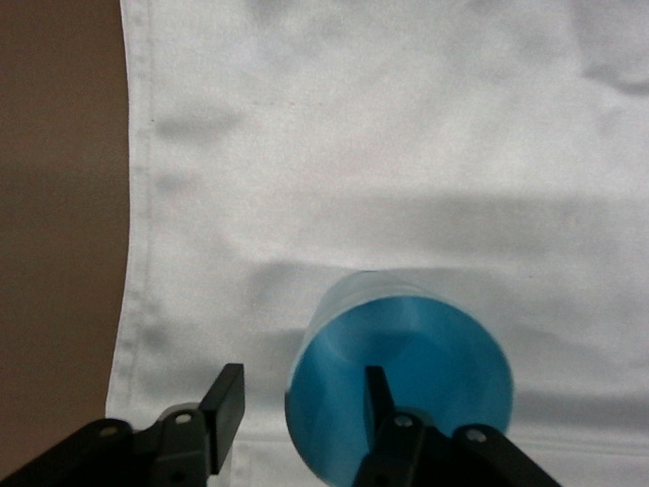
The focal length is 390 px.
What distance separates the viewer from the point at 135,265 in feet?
0.67

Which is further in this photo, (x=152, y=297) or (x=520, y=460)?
(x=152, y=297)

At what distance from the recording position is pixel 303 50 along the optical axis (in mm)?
190

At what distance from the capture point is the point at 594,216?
206mm

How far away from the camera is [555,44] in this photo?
194 mm

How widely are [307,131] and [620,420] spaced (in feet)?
0.76

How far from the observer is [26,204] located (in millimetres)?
199

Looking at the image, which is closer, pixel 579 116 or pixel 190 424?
pixel 190 424

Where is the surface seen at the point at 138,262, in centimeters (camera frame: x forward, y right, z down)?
(20.3, -9.8, 0.7)

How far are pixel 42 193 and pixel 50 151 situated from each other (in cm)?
2.2

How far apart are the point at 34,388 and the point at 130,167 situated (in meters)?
0.13

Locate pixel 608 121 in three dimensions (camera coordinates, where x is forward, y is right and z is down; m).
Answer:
(0.200, 0.145, -0.065)

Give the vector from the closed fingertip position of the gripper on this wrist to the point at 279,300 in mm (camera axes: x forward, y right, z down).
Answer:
(40, -15, -35)

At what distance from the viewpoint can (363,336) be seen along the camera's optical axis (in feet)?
0.68

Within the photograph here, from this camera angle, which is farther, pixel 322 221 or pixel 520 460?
pixel 322 221

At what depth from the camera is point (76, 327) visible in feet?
0.68

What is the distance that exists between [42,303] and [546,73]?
0.29m

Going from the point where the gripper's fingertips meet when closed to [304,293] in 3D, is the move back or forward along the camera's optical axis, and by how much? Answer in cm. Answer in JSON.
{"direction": "forward", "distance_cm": 4.1}

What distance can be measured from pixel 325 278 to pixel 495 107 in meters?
0.12

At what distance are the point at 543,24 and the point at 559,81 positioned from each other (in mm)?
29

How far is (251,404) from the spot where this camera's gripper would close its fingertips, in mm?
55

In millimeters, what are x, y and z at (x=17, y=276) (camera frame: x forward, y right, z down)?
(204, -162, 15)

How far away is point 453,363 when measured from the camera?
6.49 inches

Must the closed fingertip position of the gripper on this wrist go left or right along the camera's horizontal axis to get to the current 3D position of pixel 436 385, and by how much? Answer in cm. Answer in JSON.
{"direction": "right", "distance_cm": 5.7}

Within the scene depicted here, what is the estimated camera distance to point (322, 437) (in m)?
0.14
